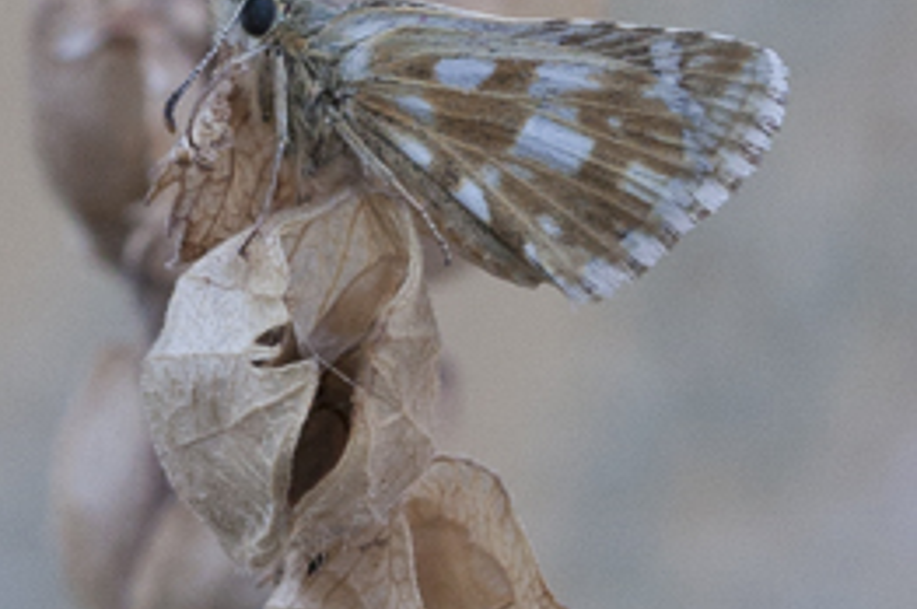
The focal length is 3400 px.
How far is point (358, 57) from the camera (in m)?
0.094
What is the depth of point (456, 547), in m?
0.094
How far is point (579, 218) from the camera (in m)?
0.093
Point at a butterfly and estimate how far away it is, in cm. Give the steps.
Location: (509, 124)
Endpoints: (208, 61), (747, 173)
Size in the image = sqrt((747 - 208)**2 + (173 - 61)**2) = 551 px
Actual size ~ 1.5 cm
Depth = focal length * actual size / size in the image = 3400 * 1.5 / 551 = 9.3 cm
